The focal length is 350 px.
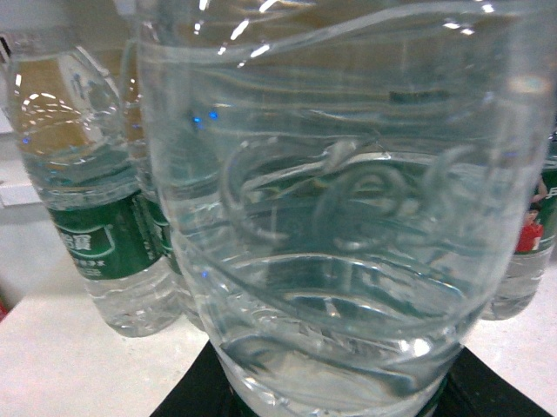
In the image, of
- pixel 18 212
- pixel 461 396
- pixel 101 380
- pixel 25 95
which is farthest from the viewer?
pixel 18 212

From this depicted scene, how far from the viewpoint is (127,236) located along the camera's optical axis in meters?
0.219

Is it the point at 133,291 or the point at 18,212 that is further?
the point at 18,212

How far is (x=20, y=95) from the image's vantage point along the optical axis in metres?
0.173

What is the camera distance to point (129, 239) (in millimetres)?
220

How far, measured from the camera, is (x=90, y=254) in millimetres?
218

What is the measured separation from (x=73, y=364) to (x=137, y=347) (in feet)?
0.151

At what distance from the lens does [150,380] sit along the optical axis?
234 millimetres

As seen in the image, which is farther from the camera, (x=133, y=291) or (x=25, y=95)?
(x=133, y=291)

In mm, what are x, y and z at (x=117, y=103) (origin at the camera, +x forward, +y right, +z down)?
(197, -96, -65)

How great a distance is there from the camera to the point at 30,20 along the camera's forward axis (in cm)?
15.1

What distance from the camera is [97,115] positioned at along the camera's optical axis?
192 millimetres

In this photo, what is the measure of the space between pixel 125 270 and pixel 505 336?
0.850 ft

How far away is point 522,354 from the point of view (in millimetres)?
224

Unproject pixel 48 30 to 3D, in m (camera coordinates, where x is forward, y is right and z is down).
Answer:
(0.155, -0.107, -0.084)

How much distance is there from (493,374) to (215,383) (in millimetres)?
54

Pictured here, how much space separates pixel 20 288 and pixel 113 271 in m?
0.510
